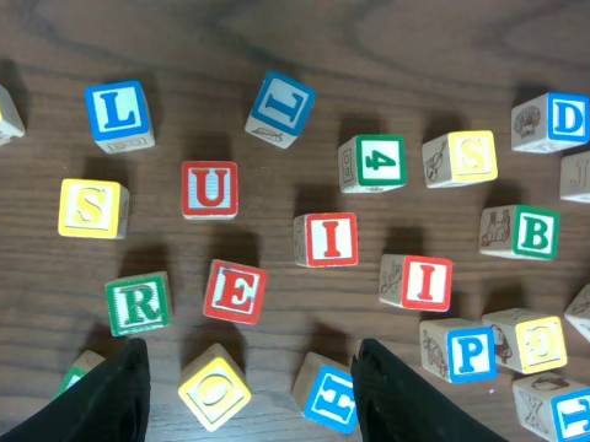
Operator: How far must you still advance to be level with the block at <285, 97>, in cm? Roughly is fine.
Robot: About 16 cm.
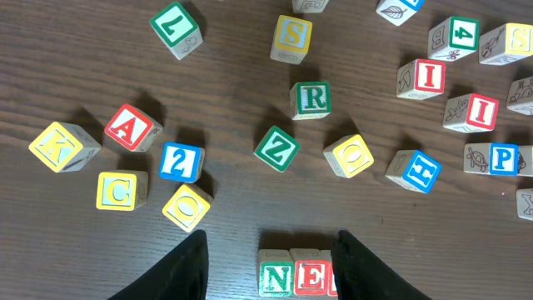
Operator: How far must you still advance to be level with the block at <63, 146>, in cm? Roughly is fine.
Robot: About 12 cm.
